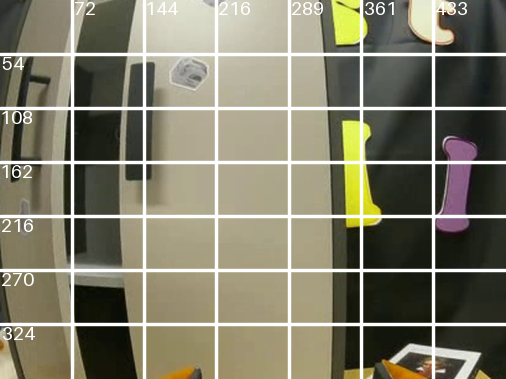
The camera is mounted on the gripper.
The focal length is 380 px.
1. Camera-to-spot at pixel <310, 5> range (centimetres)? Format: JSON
{"value_cm": 38.9}
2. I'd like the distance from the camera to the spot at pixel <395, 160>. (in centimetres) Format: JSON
{"value_cm": 83.6}
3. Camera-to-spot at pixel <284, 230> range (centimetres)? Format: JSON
{"value_cm": 37.6}
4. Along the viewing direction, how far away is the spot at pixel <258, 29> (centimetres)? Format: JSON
{"value_cm": 38.7}
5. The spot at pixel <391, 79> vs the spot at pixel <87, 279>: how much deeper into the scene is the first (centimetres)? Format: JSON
{"value_cm": 40.7}
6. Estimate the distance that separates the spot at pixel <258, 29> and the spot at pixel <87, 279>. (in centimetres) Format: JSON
{"value_cm": 40.0}
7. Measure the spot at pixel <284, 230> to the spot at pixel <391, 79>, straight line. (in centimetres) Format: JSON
{"value_cm": 66.1}
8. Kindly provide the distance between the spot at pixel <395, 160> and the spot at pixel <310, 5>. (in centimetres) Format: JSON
{"value_cm": 54.9}
